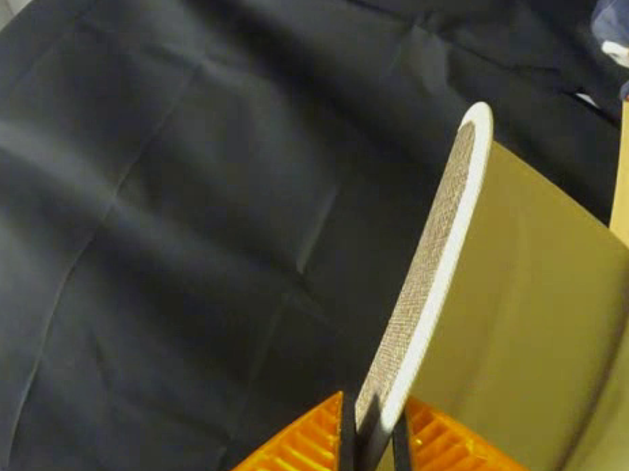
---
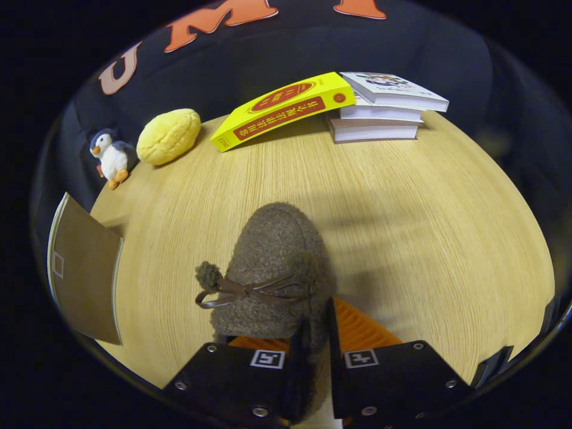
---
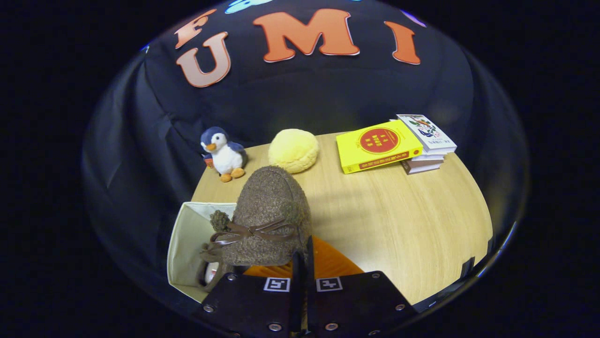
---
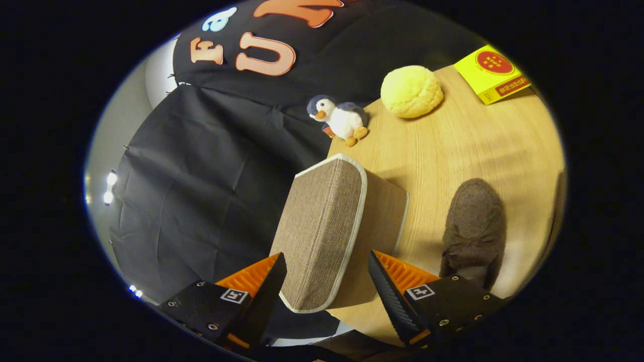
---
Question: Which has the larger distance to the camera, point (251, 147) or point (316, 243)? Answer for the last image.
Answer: point (251, 147)

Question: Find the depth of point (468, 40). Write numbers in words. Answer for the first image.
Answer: seven hundred eighty-seven millimetres

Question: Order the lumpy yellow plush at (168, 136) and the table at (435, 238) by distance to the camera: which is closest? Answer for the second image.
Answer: the table

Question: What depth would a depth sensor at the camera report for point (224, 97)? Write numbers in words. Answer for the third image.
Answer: five hundred sixty-one millimetres

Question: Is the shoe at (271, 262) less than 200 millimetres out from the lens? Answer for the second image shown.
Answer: yes

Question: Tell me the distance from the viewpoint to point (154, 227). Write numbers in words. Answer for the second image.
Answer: two hundred seventy-nine millimetres

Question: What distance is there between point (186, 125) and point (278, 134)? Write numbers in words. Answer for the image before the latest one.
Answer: six hundred fifty-eight millimetres

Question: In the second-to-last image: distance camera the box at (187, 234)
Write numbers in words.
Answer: two hundred sixty-one millimetres

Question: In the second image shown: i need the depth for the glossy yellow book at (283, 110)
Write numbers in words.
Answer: two hundred sixty-nine millimetres

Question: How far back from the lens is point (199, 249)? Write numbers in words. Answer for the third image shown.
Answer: two hundred seventy-seven millimetres

